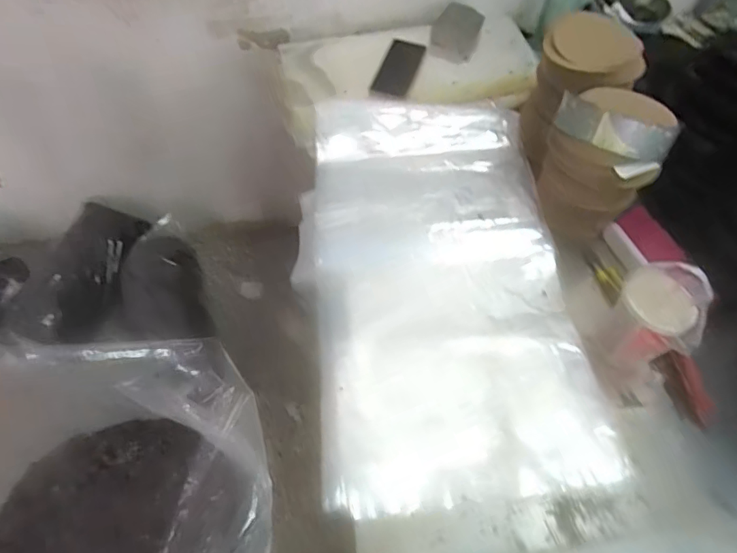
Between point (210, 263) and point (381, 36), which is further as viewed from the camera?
point (210, 263)

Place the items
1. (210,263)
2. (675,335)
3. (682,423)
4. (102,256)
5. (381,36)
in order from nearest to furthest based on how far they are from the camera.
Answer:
(675,335)
(682,423)
(381,36)
(102,256)
(210,263)

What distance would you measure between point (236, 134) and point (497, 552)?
1137 millimetres

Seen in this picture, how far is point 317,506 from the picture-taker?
3.972 ft

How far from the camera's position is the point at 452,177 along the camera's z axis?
2.978 ft

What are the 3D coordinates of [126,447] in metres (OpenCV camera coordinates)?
(-0.227, 0.161, 0.477)

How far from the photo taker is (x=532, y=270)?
0.79 metres

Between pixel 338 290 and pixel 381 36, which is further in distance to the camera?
pixel 381 36

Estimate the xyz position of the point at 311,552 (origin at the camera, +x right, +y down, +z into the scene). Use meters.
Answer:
(-0.126, 0.614, 1.137)

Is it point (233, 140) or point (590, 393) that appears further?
point (233, 140)

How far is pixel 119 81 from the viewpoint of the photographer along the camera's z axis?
118.3cm

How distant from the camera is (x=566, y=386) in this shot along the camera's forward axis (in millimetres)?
695

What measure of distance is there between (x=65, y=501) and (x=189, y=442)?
11.0 cm

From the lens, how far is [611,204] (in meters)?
0.78

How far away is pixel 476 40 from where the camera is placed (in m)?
1.06

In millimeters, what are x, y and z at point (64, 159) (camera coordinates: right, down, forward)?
(-821, -316, 1364)

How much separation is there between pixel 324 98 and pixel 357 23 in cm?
27.2

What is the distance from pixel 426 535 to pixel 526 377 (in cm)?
24.7

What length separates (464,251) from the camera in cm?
79.8

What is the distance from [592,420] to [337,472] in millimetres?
336

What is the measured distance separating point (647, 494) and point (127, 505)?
588mm

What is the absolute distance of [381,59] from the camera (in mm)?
999

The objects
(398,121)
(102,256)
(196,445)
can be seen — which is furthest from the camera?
(102,256)
